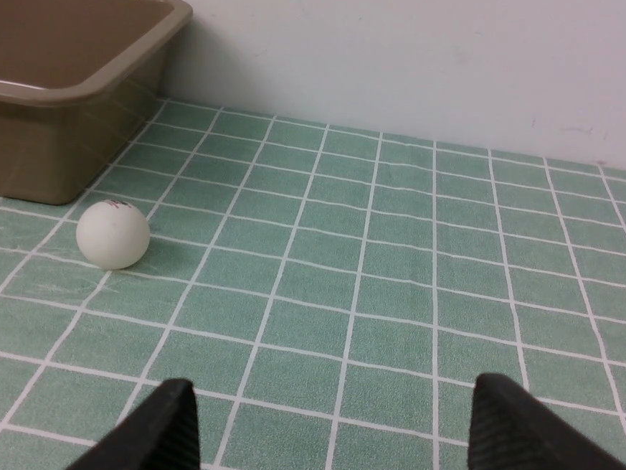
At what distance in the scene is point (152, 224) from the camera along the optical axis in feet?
1.403

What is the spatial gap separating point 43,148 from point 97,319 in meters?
0.116

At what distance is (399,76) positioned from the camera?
56.6cm

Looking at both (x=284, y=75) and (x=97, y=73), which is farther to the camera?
(x=284, y=75)

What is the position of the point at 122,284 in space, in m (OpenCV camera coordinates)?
(-0.109, 0.028, 0.372)

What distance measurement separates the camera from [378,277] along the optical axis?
1.343ft

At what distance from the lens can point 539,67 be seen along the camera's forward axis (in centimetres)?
54.6

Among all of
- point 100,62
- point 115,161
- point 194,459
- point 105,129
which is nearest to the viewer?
point 194,459

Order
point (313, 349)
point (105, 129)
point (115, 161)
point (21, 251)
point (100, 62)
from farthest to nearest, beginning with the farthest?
1. point (100, 62)
2. point (115, 161)
3. point (105, 129)
4. point (21, 251)
5. point (313, 349)

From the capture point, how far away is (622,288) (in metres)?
0.434

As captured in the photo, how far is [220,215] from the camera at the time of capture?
446 millimetres

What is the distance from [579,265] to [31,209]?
37.0cm

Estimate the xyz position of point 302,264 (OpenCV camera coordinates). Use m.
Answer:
(-0.007, 0.019, 0.410)

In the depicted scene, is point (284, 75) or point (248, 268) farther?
point (284, 75)

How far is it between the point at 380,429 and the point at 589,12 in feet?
1.270

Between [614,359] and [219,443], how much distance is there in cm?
23.1

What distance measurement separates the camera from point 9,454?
27.0 centimetres

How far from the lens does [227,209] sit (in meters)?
0.455

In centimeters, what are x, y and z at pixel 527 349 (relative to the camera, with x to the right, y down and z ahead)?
(12.2, 6.5, 36.9)

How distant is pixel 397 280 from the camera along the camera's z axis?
409 mm

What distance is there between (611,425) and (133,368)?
24.1 centimetres

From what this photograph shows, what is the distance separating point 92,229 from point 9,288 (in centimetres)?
5.4

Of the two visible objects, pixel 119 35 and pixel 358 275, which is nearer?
pixel 358 275
